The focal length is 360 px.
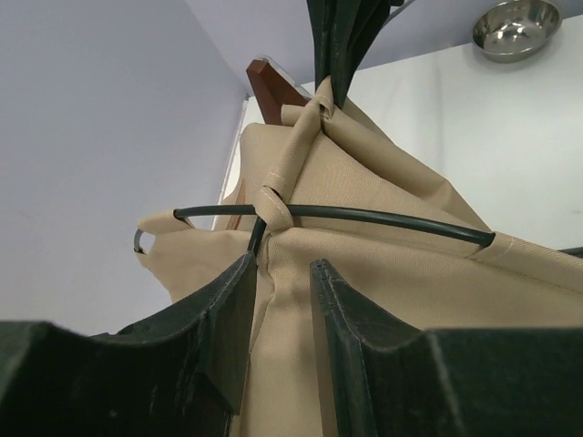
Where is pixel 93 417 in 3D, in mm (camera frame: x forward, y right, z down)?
(45, -25, 25)

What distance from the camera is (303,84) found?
865mm

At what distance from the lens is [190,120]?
73.8 centimetres

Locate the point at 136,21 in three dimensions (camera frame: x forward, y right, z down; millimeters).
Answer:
(623, -278, -356)

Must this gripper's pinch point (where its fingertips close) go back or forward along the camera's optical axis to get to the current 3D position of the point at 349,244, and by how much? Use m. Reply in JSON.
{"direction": "forward", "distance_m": 0.024}

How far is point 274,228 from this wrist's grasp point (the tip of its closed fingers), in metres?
0.04

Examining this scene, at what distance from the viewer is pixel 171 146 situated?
68.5 centimetres

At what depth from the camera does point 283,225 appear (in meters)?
0.18

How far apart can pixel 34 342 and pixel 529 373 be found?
46 millimetres

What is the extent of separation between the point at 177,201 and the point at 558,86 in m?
0.69

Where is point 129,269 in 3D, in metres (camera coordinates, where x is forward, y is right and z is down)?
(0.580, -0.268, 0.077)

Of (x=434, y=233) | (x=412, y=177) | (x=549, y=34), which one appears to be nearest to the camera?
(x=434, y=233)

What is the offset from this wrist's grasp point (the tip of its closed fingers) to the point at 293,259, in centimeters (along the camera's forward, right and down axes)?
(3.2, 0.6, 0.0)

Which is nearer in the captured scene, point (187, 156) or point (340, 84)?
point (340, 84)

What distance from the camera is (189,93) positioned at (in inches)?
29.05

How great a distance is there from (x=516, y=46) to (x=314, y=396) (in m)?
0.74

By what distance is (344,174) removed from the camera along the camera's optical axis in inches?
7.73

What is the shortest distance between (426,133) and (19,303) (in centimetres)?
66.6

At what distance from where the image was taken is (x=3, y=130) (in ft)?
1.40

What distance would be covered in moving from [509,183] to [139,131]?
60.9cm

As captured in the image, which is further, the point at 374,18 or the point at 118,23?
the point at 118,23

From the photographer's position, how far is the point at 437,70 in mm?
700

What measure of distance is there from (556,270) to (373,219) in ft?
0.27

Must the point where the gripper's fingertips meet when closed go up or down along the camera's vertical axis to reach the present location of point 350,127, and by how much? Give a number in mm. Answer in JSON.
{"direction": "up", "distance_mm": 79}

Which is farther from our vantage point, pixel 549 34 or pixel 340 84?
pixel 549 34

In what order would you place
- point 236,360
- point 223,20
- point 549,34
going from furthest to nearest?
point 223,20 → point 549,34 → point 236,360

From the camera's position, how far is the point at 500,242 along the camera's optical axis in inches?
5.98
